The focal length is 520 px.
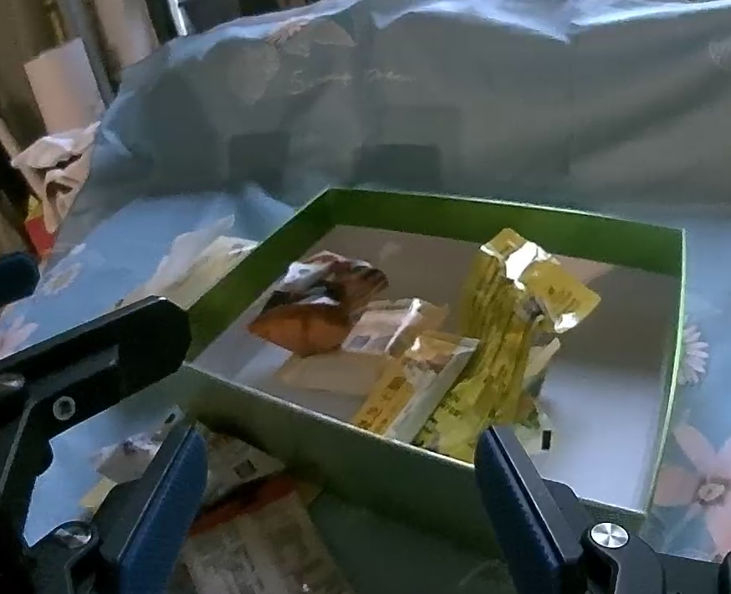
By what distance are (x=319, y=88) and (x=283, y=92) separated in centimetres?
4.9

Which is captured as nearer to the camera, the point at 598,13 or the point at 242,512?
the point at 242,512

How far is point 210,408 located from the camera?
10.81 inches

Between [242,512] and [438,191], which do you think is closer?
[242,512]

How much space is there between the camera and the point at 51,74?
96.5 centimetres

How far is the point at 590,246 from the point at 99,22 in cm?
140.2

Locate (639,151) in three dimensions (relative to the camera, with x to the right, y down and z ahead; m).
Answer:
(0.273, -0.144, 0.448)

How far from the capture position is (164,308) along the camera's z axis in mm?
110

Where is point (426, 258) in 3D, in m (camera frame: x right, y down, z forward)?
(0.045, -0.029, 0.379)

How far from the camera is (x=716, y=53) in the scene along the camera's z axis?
40.2cm

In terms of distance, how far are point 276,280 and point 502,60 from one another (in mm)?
338

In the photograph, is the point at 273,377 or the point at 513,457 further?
the point at 273,377

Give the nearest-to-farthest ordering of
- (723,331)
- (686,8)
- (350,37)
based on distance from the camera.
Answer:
(723,331), (686,8), (350,37)

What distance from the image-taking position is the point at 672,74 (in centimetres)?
42.6

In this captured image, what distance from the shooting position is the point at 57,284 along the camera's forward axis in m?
0.509

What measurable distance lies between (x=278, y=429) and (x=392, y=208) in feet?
0.667

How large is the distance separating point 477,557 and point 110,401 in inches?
7.48

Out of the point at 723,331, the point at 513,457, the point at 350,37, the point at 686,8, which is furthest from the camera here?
the point at 350,37

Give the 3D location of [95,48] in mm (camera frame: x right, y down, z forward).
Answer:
(-717, -673, 1135)

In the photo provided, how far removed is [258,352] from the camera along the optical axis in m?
0.362

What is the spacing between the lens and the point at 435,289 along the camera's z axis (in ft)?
1.201

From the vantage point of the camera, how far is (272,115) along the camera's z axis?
0.606 metres

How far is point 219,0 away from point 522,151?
3.720ft
